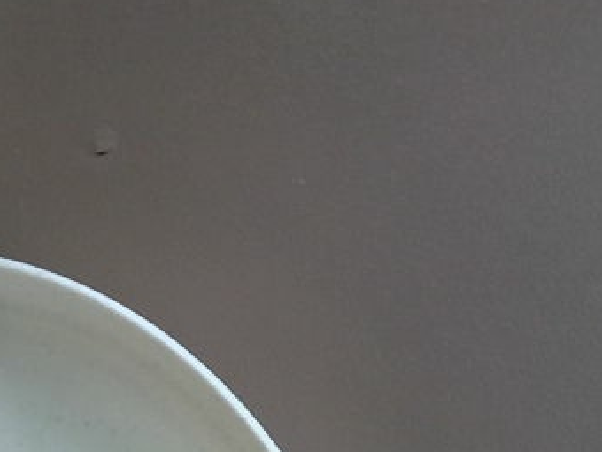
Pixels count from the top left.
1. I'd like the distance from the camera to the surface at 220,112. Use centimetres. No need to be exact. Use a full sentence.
The surface at 220,112 lies at roughly 19 centimeters from the camera.
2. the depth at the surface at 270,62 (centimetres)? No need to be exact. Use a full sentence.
In this image, the depth of the surface at 270,62 is roughly 19 centimeters.
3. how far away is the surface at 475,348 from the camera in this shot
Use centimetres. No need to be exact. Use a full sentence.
The range from the camera to the surface at 475,348 is 18 centimeters.
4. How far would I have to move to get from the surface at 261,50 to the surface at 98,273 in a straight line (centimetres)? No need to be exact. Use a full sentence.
Going straight from the surface at 261,50 to the surface at 98,273 covers 6 centimeters.
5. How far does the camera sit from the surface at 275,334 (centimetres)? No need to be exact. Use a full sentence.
The camera is separated from the surface at 275,334 by 18 centimeters.
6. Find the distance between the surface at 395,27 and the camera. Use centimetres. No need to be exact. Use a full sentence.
From where the picture was taken, the surface at 395,27 is about 19 centimeters away.
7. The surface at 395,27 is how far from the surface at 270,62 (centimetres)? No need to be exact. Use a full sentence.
distance from the surface at 270,62 to the surface at 395,27 is roughly 3 centimeters
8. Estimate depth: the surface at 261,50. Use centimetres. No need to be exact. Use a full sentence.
The photo places the surface at 261,50 at a depth of 19 centimeters.
